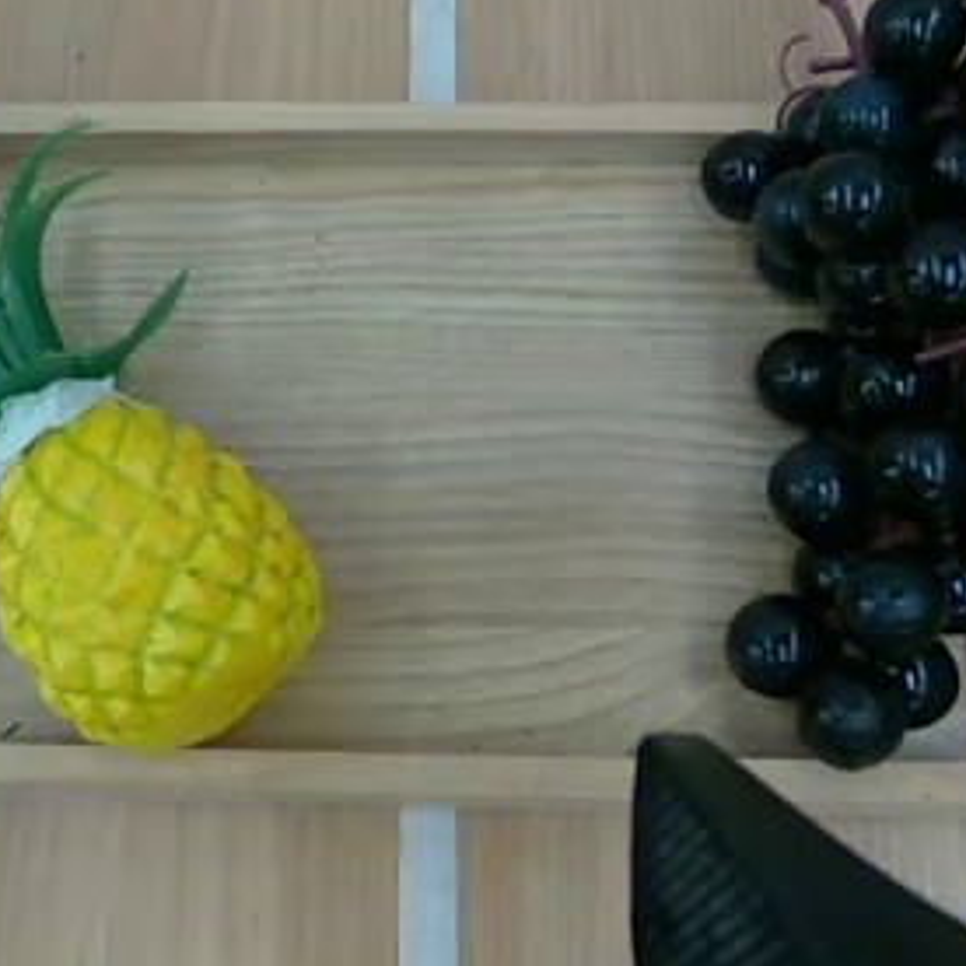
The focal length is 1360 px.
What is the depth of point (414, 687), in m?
0.291
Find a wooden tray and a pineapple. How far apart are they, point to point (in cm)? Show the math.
Wooden tray: at (474, 330), depth ≈ 31.9 cm
Pineapple: at (155, 582), depth ≈ 24.2 cm
Gap across the image ≈ 7.8 cm
Depth gap = 31.9 − 24.2 = 7.7 cm
Distance = √(gap across the image² + depth gap²) = √(7.8² + 7.7²) = 11.0 cm
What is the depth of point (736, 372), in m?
0.312
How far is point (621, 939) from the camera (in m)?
0.277
